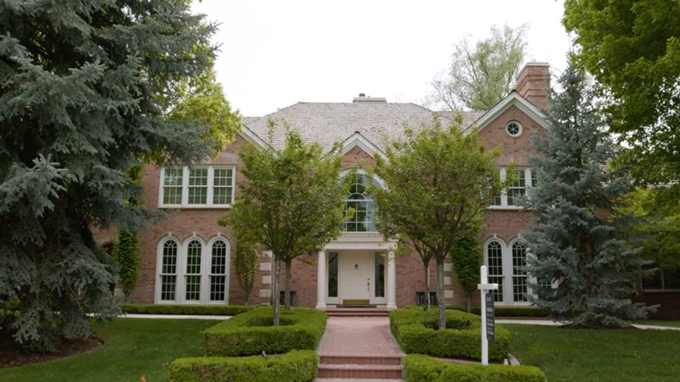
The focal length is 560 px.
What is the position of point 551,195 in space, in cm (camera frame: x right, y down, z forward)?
(670, 16, 1757)

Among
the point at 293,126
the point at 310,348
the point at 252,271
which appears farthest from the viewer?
the point at 293,126

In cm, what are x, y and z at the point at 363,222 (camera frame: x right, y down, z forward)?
(93, 124, 2190)

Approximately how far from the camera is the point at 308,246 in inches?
589

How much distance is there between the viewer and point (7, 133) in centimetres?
1158

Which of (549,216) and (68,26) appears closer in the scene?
(68,26)

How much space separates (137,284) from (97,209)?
384 inches

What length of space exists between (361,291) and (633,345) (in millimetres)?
10507

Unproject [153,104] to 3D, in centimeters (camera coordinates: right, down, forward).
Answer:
(-453, -209, 1368)

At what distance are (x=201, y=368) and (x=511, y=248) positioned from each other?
1514cm

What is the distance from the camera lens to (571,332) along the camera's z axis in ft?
50.0

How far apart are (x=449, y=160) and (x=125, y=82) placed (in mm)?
7506

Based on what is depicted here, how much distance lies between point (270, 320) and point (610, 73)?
10.8 metres

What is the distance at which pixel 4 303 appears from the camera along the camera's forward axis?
470 inches

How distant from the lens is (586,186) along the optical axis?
56.5ft

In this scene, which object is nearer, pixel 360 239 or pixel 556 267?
pixel 556 267

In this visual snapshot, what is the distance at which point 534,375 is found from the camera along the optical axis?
9778 millimetres

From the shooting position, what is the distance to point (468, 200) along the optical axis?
13.5m

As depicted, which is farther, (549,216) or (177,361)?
(549,216)

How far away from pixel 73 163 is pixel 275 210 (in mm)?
4876

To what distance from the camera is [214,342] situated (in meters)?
12.1

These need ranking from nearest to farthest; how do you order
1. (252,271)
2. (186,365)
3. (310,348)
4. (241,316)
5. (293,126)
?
1. (186,365)
2. (310,348)
3. (241,316)
4. (252,271)
5. (293,126)

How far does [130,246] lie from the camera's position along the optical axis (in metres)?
21.7
